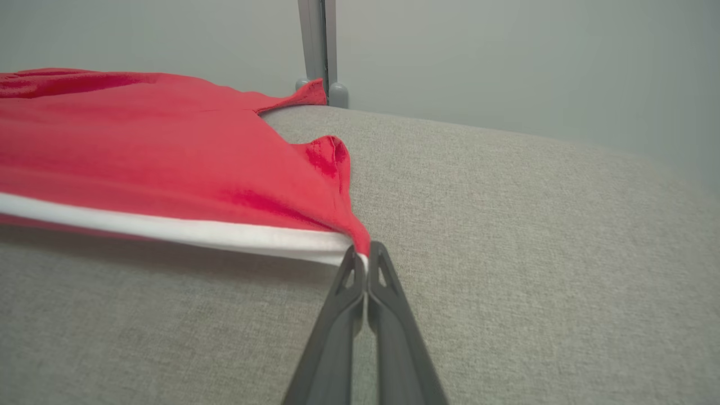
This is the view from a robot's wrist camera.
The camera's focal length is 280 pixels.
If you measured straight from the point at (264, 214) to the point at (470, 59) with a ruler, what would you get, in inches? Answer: 19.5 in.
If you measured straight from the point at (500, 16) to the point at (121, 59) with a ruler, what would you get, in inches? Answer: 30.0 in.
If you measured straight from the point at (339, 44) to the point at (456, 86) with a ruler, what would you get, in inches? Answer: 8.9 in.
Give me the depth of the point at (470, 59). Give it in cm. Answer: 46.9 cm.
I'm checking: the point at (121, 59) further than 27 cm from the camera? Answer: Yep.
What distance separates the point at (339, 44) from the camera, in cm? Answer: 49.3 cm.
